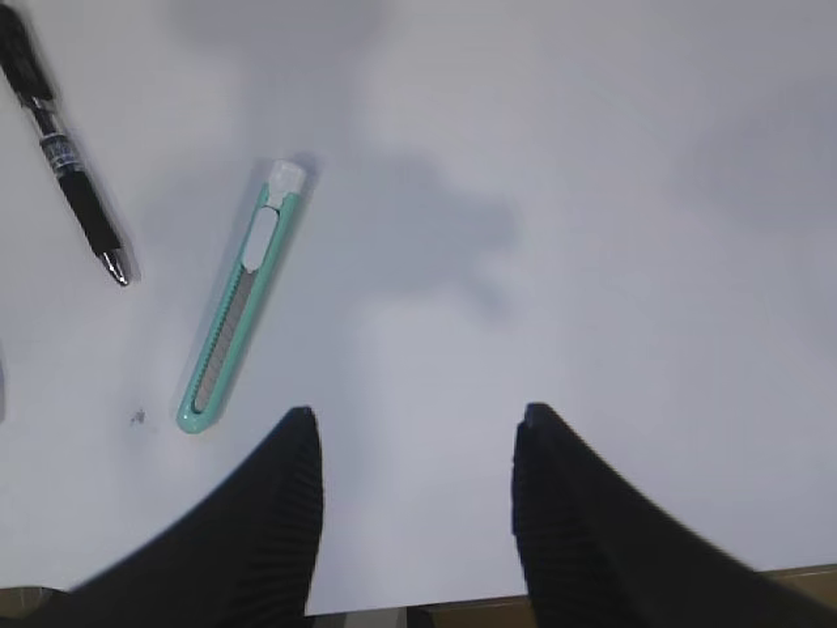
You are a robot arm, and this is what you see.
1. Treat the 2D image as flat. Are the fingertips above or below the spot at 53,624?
Above.
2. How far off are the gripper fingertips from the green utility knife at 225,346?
7 in.
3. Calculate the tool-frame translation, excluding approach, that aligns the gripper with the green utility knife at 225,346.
3 in left and 3 in down.
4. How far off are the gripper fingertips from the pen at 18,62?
11 in.
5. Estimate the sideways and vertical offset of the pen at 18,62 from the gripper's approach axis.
7 in left and 2 in up.
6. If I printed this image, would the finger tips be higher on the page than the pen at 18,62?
No.
